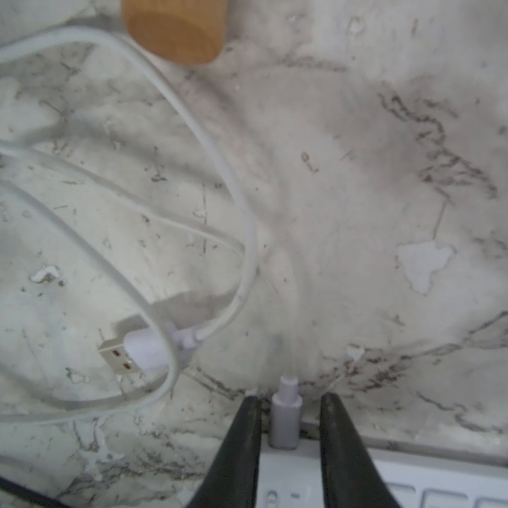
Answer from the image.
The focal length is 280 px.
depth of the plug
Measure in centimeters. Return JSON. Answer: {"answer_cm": 9}
